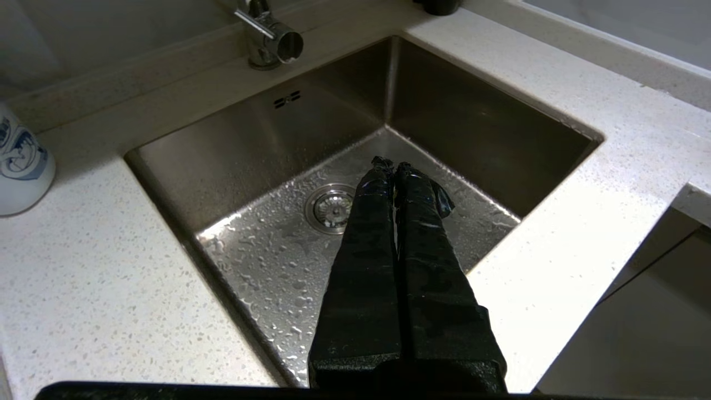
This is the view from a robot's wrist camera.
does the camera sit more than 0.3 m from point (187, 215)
yep
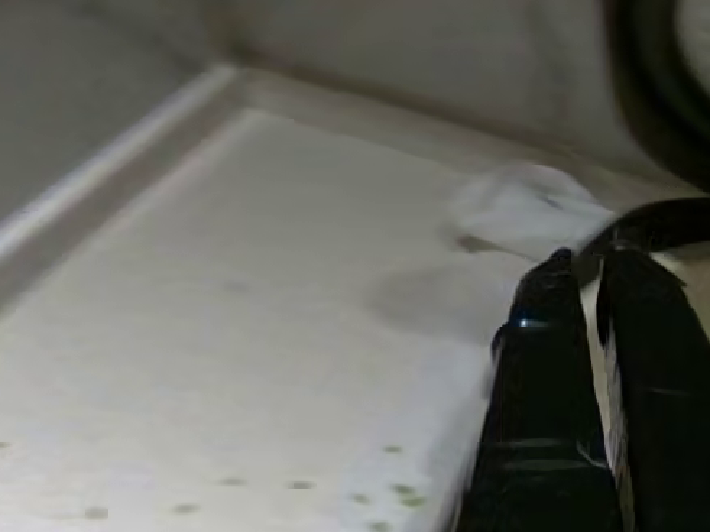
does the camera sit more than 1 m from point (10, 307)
nope
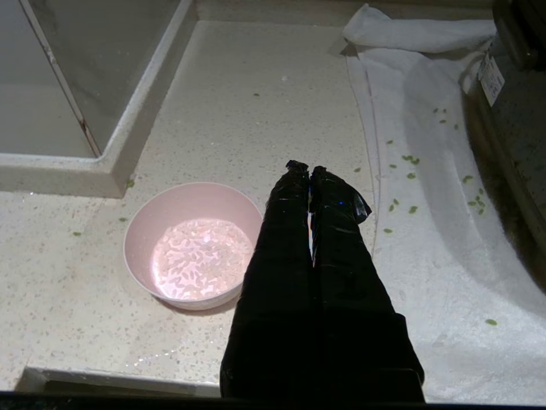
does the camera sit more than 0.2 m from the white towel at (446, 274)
yep
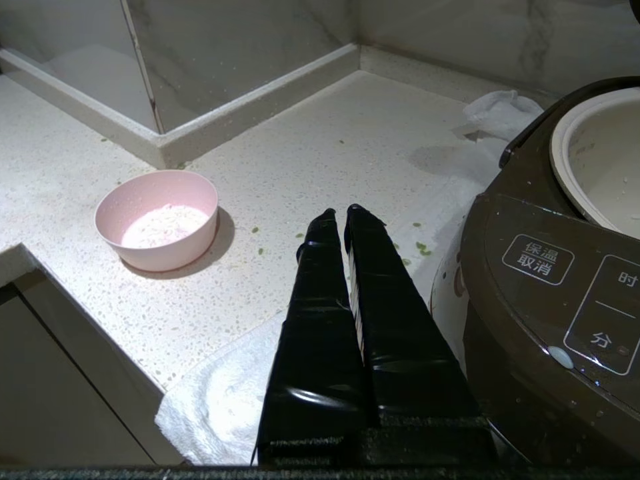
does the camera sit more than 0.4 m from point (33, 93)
yep
